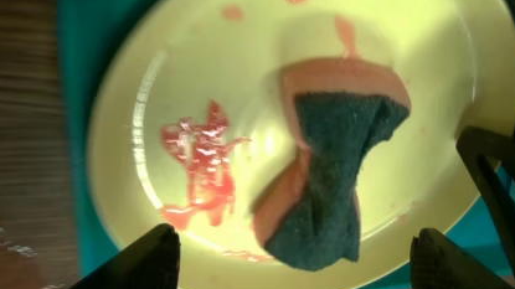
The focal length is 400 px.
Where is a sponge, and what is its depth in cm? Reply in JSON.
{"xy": [346, 101], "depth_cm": 14.7}
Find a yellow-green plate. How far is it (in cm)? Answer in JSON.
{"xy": [243, 21], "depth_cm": 15.3}
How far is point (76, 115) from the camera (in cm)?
15.6
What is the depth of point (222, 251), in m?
0.205
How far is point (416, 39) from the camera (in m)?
0.176
